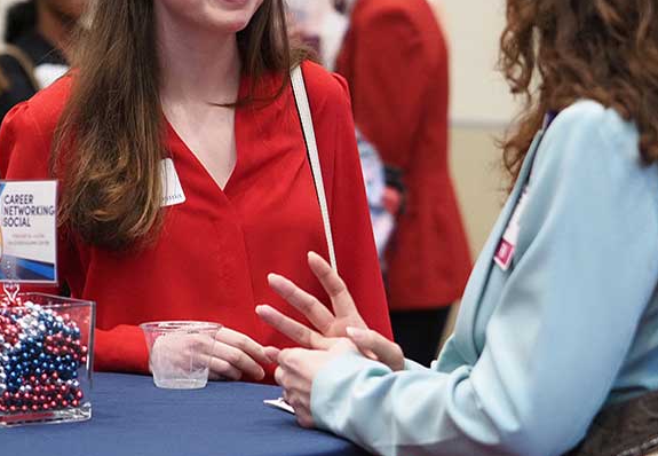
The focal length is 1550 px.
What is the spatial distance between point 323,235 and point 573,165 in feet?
2.71

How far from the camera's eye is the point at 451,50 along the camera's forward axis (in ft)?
21.2

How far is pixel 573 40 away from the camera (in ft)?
5.29

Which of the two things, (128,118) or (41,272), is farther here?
(128,118)

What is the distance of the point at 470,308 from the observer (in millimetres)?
1722

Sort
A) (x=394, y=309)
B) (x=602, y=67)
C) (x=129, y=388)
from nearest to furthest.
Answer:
(x=602, y=67), (x=129, y=388), (x=394, y=309)

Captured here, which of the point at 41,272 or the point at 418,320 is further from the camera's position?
the point at 418,320

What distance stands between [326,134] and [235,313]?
340 millimetres

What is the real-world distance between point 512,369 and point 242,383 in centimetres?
62

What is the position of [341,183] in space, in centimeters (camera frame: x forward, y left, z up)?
(240, -2, 7)

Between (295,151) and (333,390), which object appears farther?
(295,151)

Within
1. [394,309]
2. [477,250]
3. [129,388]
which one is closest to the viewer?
[129,388]

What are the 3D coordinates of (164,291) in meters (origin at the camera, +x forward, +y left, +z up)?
(2.24, 0.24, -0.09)

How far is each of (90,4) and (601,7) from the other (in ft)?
3.63

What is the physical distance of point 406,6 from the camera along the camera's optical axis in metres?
4.45

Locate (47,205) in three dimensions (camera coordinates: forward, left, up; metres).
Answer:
(1.85, 0.34, 0.03)

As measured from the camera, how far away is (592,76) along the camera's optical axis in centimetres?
158

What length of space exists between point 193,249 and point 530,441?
82 cm

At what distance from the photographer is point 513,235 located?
1627 millimetres

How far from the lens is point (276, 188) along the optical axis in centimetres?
232

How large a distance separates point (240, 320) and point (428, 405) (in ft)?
2.14

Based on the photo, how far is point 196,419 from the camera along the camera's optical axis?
183cm

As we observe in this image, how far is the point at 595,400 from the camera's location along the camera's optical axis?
1557 mm
